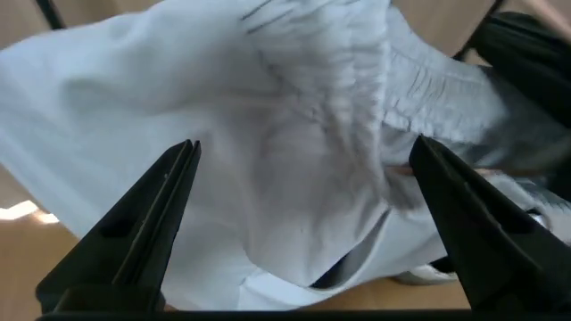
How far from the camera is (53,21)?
1.346ft

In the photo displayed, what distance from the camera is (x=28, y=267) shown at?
42.72 inches

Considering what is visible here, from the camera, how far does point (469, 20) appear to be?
0.77 m

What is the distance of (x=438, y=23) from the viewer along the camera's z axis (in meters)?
0.76

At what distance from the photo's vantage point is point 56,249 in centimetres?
111.1

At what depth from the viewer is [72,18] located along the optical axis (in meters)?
0.57

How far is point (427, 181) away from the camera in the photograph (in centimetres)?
13.9
